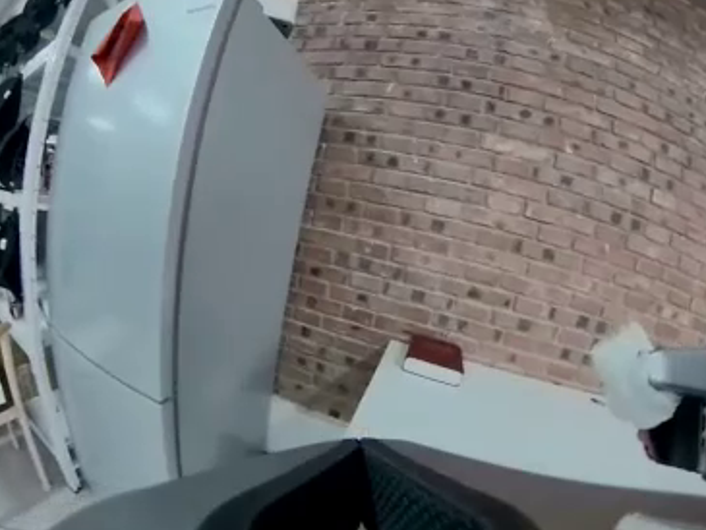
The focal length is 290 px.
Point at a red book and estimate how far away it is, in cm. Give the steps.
Pixel: (430, 356)
Edge pixels: (406, 350), (462, 367)
Size in the image = √((462 − 406)² + (367 − 350)²) = 59 px
True size ≈ 16.1 cm
Distance = focal length × true size / size in the image = 290 × 16.1 / 59 = 79.1 cm
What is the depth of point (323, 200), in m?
0.969
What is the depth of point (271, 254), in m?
0.807
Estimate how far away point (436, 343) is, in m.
0.906
